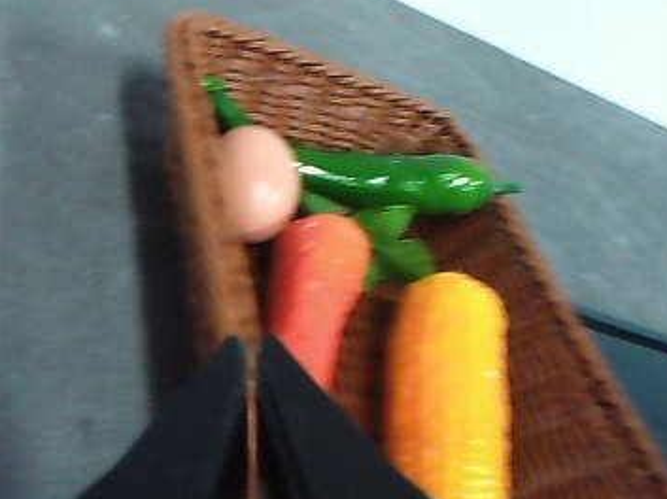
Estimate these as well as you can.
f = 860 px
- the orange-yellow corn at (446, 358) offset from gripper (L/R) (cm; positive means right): +7.5
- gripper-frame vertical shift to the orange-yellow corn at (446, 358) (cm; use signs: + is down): +12.3
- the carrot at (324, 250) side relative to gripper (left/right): right
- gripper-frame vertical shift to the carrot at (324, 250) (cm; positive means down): +9.2
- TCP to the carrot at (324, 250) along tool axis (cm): 21.5
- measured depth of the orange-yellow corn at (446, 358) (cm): 33.8
